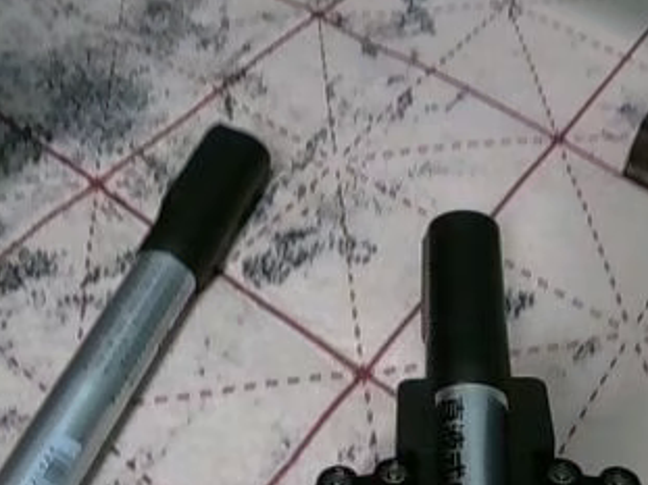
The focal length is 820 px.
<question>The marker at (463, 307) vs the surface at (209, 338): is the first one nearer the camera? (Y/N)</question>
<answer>Y</answer>
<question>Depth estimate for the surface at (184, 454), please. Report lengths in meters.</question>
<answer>0.194</answer>
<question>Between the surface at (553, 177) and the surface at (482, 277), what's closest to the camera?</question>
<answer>surface at (482, 277)</answer>
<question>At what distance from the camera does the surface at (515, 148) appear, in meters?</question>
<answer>0.241</answer>
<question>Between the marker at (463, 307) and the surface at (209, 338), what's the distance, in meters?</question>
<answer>0.071</answer>
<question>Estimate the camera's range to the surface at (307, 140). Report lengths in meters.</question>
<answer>0.248</answer>
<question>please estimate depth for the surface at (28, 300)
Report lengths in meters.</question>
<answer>0.220</answer>
